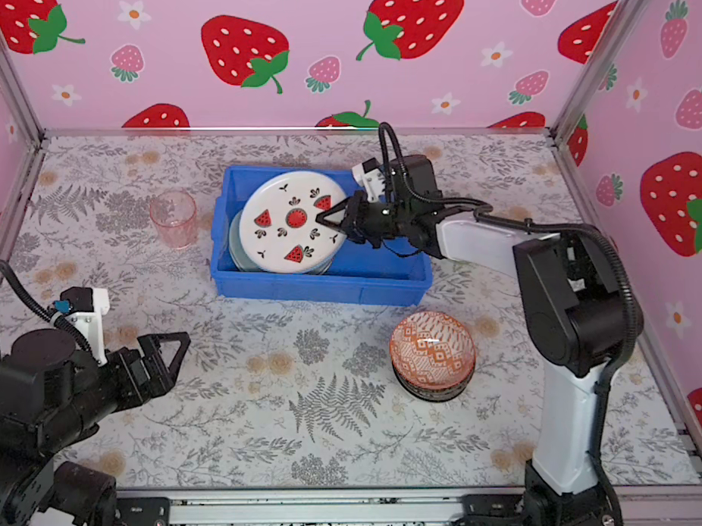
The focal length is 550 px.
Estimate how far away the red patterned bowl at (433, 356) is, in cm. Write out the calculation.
Endpoints: (433, 311), (433, 402)
Actual span ≈ 12.8 cm
Span in the image = 402 - 311 = 91 px
Depth = focal length × actual span / span in the image = 550 × 12.8 / 91 = 77.4 cm
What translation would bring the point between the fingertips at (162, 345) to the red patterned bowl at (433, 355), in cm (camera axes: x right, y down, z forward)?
38.4, 5.2, 13.0
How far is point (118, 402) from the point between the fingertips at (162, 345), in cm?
10.9
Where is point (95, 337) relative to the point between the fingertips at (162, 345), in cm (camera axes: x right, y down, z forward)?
-5.9, -3.4, -8.5
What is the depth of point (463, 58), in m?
1.138
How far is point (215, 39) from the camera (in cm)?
110.3
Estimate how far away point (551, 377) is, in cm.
60.0
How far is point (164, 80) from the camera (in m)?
1.185
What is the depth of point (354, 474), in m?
0.802
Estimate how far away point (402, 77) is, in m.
1.175
